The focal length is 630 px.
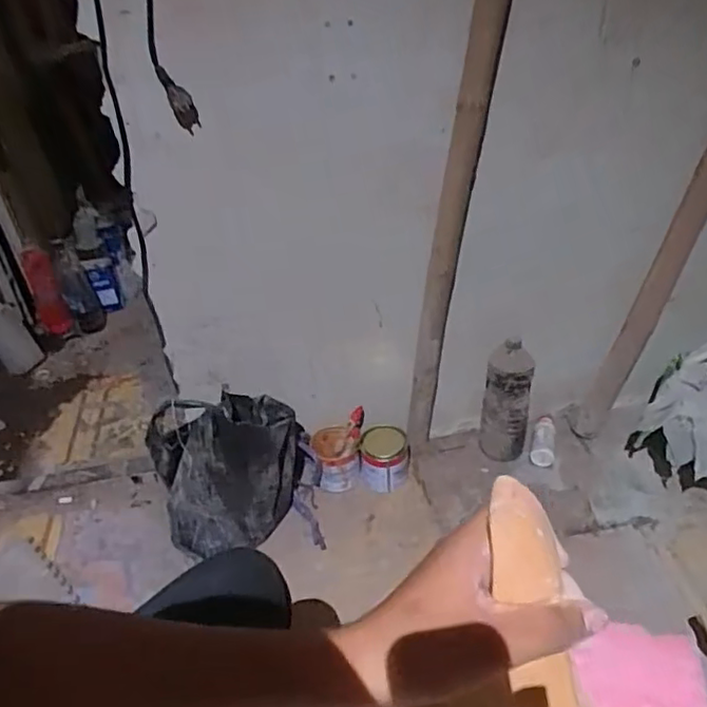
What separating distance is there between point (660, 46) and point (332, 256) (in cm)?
68.0

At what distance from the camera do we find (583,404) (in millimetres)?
1502

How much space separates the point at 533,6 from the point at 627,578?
1.017 m

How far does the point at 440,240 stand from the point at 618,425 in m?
0.654

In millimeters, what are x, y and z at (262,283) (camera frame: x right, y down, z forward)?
(-178, -137, 1235)

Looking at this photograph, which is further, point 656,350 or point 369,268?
point 656,350

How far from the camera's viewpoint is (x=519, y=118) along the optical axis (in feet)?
3.967

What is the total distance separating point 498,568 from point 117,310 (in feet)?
6.184

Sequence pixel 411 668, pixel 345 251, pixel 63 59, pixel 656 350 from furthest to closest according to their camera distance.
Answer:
pixel 63 59, pixel 656 350, pixel 345 251, pixel 411 668

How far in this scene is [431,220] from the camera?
1.152 metres

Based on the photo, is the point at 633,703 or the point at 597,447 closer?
the point at 633,703

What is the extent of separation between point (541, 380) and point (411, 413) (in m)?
0.338

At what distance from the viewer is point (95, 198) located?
258.7 cm

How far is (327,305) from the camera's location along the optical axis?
1.283m

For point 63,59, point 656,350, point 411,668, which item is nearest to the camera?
point 411,668

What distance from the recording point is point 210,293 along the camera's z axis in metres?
1.234

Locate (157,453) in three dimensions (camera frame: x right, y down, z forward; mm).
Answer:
(-358, 182, 1160)

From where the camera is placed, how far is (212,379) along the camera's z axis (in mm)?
1327

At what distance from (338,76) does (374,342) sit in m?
0.528

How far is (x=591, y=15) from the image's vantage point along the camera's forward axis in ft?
3.446

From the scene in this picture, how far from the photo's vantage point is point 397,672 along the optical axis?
1.006 ft

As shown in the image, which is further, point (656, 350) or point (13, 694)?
point (656, 350)

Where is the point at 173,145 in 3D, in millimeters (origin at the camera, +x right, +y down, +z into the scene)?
(-299, -346, 1053)
